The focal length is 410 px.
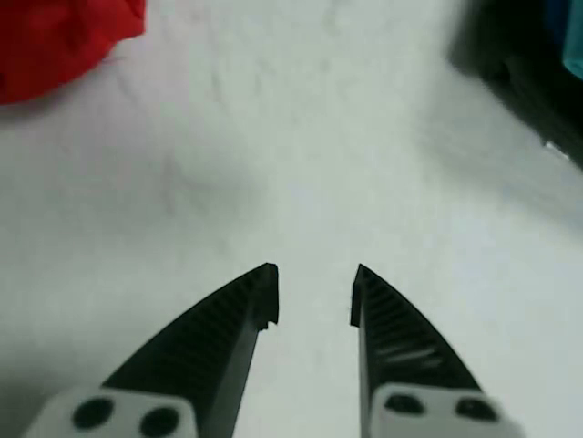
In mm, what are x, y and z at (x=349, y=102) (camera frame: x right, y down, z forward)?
(22, -55, 195)

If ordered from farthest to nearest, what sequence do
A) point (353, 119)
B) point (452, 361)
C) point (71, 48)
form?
point (353, 119), point (71, 48), point (452, 361)

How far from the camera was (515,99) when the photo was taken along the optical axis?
0.695 feet

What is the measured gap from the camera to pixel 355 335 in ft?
0.624

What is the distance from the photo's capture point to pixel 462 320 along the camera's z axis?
0.201 metres

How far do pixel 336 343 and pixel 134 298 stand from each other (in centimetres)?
9.1

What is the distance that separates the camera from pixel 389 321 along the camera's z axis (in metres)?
0.104

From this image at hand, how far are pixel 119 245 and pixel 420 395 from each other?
0.138 metres

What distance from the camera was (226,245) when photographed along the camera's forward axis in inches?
7.12

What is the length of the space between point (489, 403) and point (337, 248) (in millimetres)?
118

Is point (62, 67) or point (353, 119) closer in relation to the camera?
point (62, 67)

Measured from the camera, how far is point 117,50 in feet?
0.577

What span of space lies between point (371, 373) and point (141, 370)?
4.8 cm

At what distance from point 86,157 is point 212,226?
0.059 metres

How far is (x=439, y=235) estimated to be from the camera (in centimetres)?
20.1

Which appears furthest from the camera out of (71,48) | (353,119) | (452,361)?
(353,119)

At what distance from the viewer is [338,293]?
0.622 feet

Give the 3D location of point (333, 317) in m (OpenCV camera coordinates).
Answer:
(0.015, 0.045, 0.189)

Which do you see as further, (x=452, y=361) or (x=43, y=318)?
(x=43, y=318)

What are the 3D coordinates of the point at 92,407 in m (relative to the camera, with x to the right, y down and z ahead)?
(-0.037, 0.033, 0.073)

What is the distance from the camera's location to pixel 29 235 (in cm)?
16.6

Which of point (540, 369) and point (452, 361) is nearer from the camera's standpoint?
point (452, 361)

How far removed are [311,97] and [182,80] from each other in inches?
2.29
